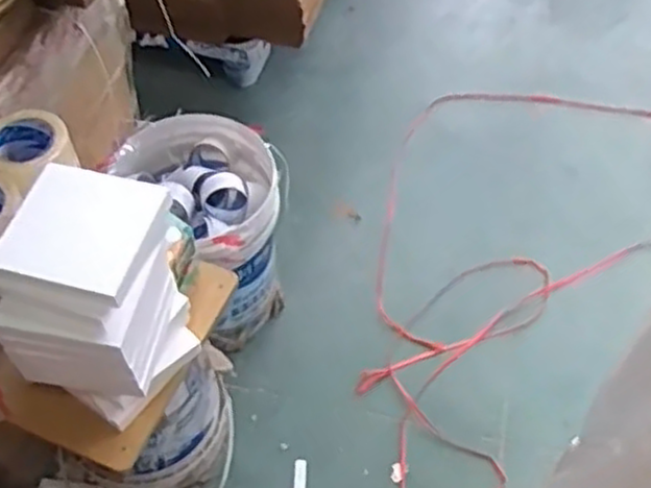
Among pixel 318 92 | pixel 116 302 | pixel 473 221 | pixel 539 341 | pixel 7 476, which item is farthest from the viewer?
pixel 318 92

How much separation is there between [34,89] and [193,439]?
63.5 centimetres

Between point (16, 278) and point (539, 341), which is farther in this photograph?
point (539, 341)

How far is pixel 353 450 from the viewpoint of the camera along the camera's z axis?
1502 millimetres

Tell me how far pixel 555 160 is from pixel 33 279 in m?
1.449

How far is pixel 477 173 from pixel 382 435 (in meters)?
0.779

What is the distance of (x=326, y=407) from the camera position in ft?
5.071

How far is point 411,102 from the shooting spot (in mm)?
2121

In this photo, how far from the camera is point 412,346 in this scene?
5.402ft

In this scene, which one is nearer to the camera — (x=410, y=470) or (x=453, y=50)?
(x=410, y=470)

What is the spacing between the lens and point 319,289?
1.721 m

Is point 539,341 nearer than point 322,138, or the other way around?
point 539,341

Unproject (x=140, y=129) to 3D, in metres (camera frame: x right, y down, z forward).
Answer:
(-0.341, -0.208, 1.439)

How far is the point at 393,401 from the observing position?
1565mm

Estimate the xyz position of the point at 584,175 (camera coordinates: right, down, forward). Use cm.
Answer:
(62.9, -16.2, 195.9)

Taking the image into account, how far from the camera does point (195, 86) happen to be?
2.086 metres

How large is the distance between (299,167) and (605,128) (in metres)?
0.759

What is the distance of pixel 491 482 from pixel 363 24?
1349 mm

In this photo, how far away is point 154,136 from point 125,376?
25.18 inches

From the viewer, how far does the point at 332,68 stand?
7.177ft

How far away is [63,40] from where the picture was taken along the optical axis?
1.132m

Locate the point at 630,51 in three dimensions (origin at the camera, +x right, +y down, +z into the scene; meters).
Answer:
(0.818, -0.512, 2.205)

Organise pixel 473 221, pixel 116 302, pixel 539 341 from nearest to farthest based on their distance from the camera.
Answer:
pixel 116 302, pixel 539 341, pixel 473 221
